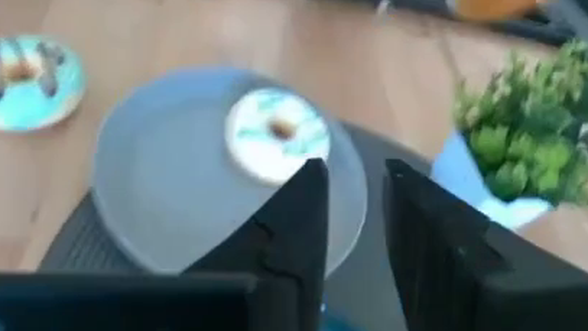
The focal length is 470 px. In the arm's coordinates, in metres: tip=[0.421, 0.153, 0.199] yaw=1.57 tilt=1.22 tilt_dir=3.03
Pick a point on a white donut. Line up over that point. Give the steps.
White donut: at (278, 135)
Spot straight below the gripper: below the image
Offset right in the image ≈ 0.020 m
Offset up in the image ≈ 0.195 m
Image right, in the arm's axes = (cos(yaw), sin(yaw)) = (cos(1.57), sin(1.57)) = (0.001, 1.000)
Image up, in the arm's axes = (-sin(yaw), cos(yaw)) = (-1.000, 0.001)
Move = offset right * image right + offset up * image up = 0.020 * (0.001, 1.000) + 0.195 * (-1.000, 0.001) = (-0.195, 0.020) m
New position = tip + move = (0.421, 0.153) + (-0.195, 0.020) = (0.226, 0.173) m
Length of the move = sqrt((-0.195)^2 + 0.020^2) = 0.196 m
Lined up already (within 0.02 m)? 0.196 >= 0.02, so no
